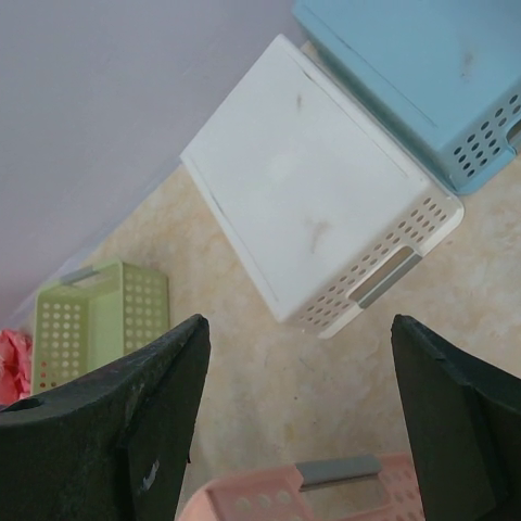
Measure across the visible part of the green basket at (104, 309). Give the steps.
Real span ≈ 21.4 cm
Edges: (34, 342), (167, 285)
Apparent span = sqrt((167 - 34)^2 + (342 - 285)^2) = 145 px
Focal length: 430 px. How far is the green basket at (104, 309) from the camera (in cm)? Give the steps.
Depth = focal length * real span / apparent span = 430 * 21.4 / 145 = 63.5 cm
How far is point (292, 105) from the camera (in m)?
0.442
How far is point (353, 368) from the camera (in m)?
0.447
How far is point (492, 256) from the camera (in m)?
0.396
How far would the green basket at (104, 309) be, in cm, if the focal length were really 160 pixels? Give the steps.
Depth = focal length * real span / apparent span = 160 * 21.4 / 145 = 23.6 cm
